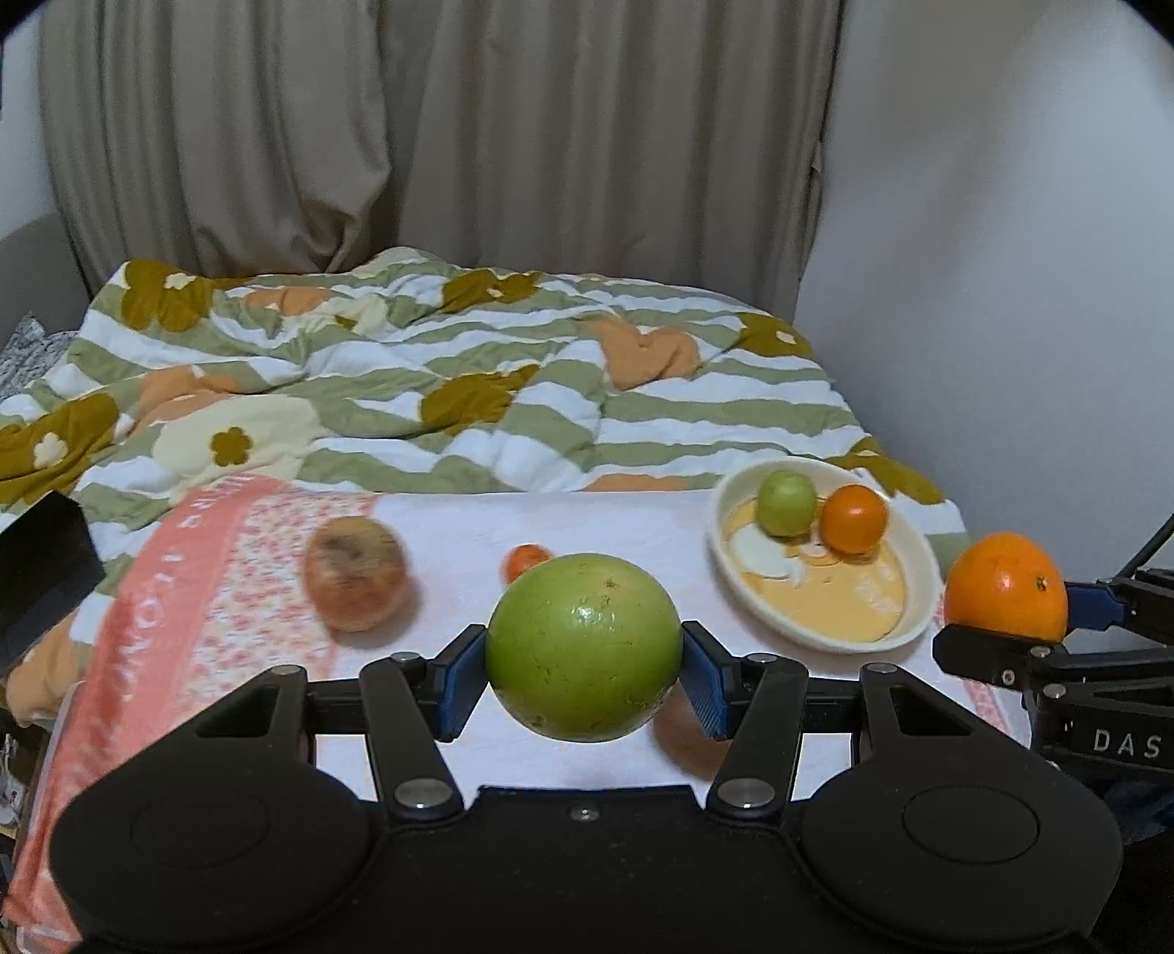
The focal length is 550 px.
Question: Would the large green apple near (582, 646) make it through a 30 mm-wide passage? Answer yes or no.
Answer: No.

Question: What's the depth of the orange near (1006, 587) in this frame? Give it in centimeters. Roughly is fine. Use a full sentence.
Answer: The orange near (1006, 587) has a depth from the camera of 14 cm.

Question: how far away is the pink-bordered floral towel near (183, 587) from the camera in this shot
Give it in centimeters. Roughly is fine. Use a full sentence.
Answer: The pink-bordered floral towel near (183, 587) lies at roughly 33 cm from the camera.

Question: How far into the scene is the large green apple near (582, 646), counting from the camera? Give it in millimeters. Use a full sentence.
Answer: The large green apple near (582, 646) lies at roughly 121 mm from the camera.

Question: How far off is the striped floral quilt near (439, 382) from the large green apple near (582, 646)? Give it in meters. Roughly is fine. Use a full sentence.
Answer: The estimated distance from the striped floral quilt near (439, 382) to the large green apple near (582, 646) is 0.82 m.

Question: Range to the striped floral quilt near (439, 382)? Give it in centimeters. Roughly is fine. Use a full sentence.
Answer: From where the picture was taken, the striped floral quilt near (439, 382) is about 87 cm away.

